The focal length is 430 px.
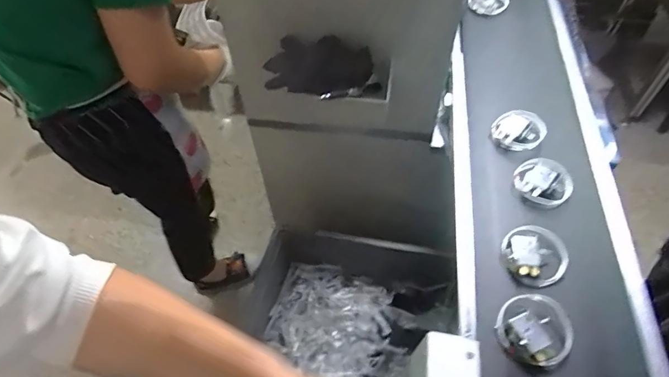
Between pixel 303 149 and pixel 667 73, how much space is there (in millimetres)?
1700

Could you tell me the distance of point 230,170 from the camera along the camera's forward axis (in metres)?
2.016

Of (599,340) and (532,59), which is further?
(532,59)

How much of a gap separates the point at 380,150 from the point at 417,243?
219mm

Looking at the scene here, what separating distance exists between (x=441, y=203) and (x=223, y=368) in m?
0.631

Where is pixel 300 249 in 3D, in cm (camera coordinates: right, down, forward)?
(-8.2, 14.8, 104.2)

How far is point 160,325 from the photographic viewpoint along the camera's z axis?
0.329 meters

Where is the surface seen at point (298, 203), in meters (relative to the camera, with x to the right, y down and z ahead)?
(-0.082, 0.035, 0.989)

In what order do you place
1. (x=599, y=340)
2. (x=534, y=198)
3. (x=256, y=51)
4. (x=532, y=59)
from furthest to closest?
(x=532, y=59) > (x=599, y=340) > (x=256, y=51) > (x=534, y=198)

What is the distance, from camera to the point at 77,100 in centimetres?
67.5

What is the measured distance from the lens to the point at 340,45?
0.666 meters

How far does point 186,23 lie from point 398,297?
91.0 centimetres

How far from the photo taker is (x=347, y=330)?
922mm

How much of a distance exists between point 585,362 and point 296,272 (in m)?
0.625

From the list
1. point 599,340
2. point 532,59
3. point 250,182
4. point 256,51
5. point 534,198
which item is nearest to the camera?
point 534,198

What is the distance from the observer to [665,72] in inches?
68.59

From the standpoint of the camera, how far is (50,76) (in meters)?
0.654

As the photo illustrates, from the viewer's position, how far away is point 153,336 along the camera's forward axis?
0.330m

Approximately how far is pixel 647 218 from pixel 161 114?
80.89 inches

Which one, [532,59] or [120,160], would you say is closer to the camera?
[120,160]

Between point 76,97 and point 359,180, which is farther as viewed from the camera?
point 359,180

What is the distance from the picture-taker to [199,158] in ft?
3.104

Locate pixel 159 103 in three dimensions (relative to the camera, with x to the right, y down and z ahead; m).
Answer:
(-0.329, -0.160, 0.807)
